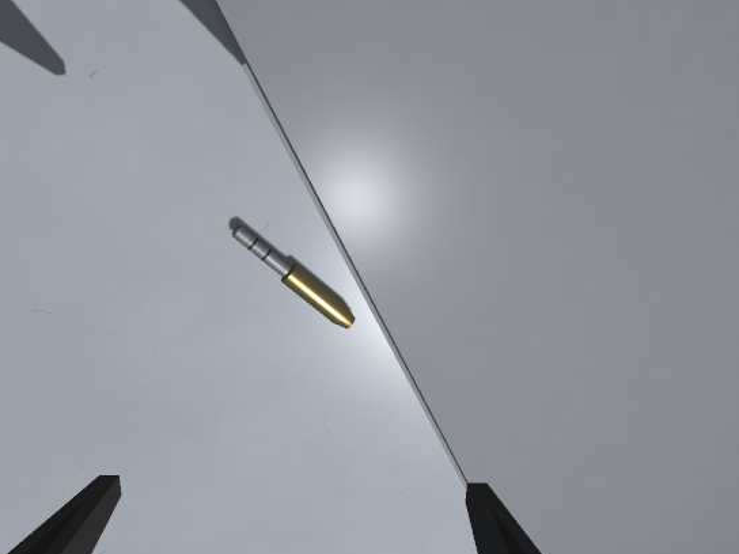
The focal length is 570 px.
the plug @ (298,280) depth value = 9.7 inches.
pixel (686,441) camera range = 61.0 inches.
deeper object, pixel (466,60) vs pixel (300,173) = Pixel (466,60).
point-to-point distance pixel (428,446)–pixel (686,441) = 60.3 inches.
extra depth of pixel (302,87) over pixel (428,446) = 31.1 inches.
